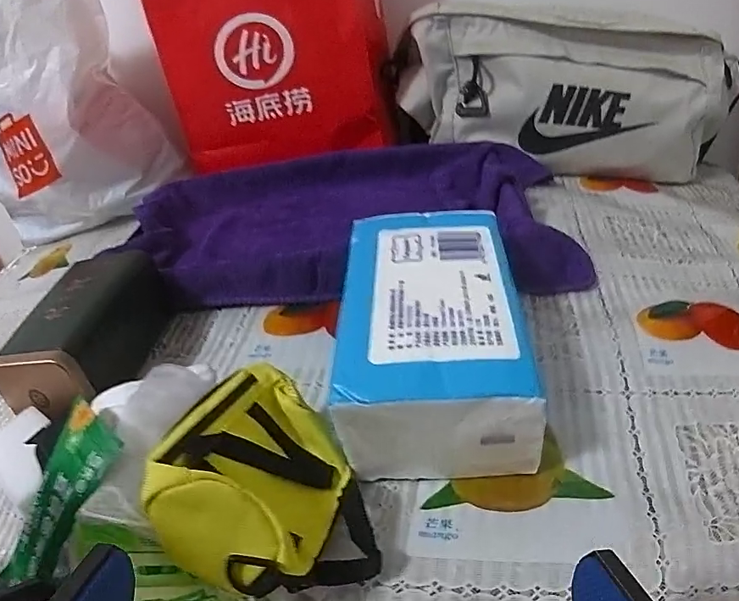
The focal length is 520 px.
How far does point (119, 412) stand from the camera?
0.22 meters

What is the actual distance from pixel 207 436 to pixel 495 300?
0.14 metres

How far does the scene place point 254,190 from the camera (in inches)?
20.78

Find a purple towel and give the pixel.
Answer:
[342, 224]

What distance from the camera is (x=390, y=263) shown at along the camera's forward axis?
0.28 meters

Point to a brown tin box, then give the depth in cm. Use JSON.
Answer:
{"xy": [71, 334], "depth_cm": 27.2}

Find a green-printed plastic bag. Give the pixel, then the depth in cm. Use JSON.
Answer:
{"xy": [164, 588], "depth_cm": 16.3}

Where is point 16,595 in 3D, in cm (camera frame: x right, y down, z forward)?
(-13.9, 10.7, 14.4)

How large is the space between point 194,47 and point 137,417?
43.9 centimetres

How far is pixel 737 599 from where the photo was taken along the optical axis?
0.15m

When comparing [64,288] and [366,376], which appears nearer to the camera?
[366,376]

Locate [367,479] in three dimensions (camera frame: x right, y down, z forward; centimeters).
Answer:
(-0.1, 8.3, 23.3)

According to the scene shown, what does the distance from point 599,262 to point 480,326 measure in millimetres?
190

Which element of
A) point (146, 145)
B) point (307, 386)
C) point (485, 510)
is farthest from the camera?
point (146, 145)

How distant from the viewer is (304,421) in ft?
0.75

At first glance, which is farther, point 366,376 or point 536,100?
point 536,100

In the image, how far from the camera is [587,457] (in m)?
0.23

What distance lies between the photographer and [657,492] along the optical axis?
0.668 feet

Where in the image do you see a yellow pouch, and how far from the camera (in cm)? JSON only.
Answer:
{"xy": [249, 486], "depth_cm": 18.1}

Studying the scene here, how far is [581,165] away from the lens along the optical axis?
1.596ft

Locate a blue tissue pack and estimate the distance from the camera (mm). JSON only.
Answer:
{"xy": [436, 334], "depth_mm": 227}

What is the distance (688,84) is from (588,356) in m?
0.36
